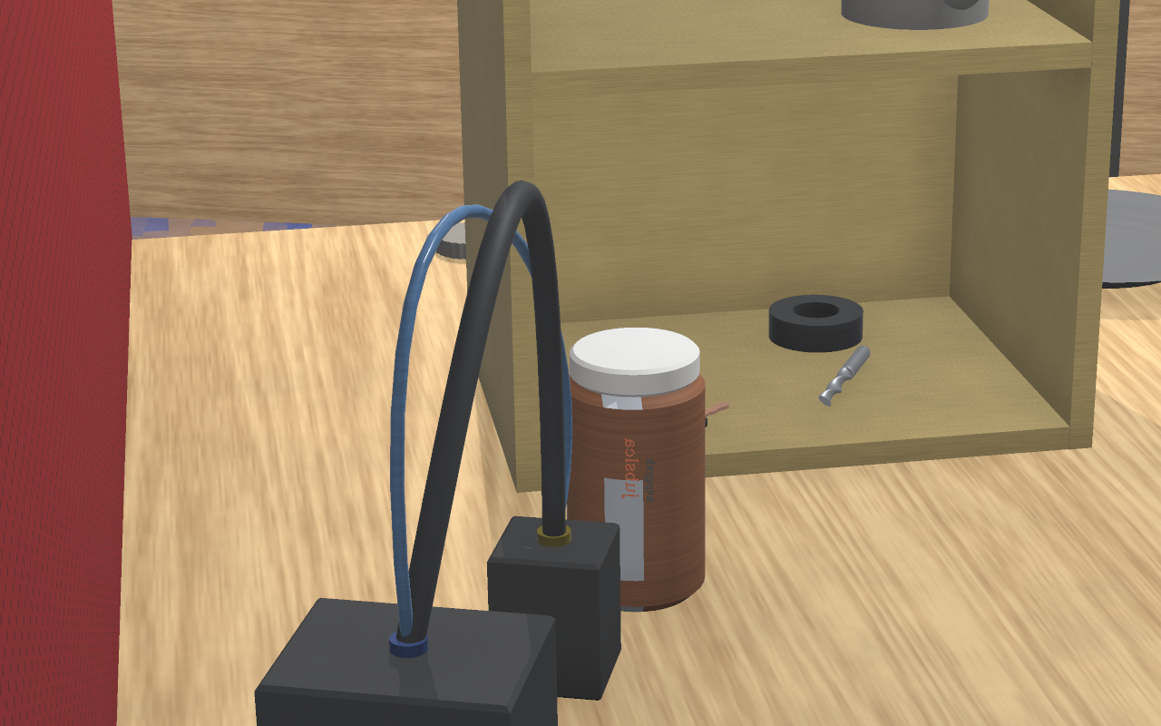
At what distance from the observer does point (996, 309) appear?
5.312ft

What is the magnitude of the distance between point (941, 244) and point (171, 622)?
665 millimetres

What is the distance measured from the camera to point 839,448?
1.473m

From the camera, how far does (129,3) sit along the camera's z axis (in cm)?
408.0

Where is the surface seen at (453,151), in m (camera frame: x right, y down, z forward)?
(-0.214, -0.355, 4.069)

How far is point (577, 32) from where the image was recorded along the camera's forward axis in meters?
1.453

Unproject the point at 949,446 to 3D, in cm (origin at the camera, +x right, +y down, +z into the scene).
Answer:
(22.5, 5.1, 148.4)

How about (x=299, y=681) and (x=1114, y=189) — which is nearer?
(x=299, y=681)

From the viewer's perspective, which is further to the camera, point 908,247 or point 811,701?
point 908,247

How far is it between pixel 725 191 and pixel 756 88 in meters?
0.075

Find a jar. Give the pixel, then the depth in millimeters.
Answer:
[642, 457], 1260 millimeters

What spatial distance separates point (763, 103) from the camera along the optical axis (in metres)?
1.652

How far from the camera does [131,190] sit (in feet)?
13.779

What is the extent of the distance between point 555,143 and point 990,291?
1.013ft

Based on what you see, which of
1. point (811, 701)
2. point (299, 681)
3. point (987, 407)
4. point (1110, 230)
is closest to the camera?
point (299, 681)

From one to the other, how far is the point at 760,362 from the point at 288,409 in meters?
0.311

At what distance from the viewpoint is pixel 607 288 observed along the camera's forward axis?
168.1 centimetres

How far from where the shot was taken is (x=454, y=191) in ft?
13.429
